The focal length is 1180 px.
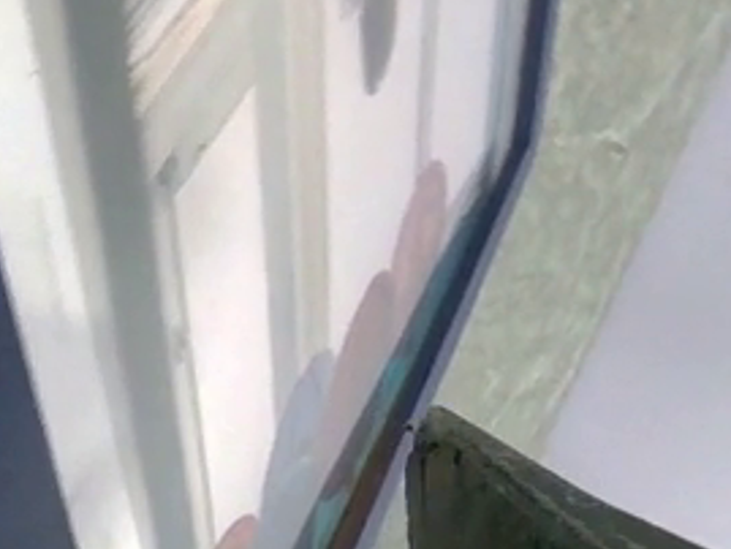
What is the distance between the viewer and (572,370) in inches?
32.27

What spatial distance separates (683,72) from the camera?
77.4 centimetres

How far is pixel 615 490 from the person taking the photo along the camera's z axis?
0.883 m

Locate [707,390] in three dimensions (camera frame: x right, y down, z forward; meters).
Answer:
(0.231, 0.081, 0.883)

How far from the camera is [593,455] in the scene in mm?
892

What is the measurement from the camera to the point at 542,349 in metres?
0.712

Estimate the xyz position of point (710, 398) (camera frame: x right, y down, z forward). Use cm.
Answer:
(23.3, 8.6, 88.2)

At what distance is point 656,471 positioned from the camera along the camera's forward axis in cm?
87.8

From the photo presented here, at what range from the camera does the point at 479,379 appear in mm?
613

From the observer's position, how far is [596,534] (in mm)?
104

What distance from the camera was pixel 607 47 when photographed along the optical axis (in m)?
0.587
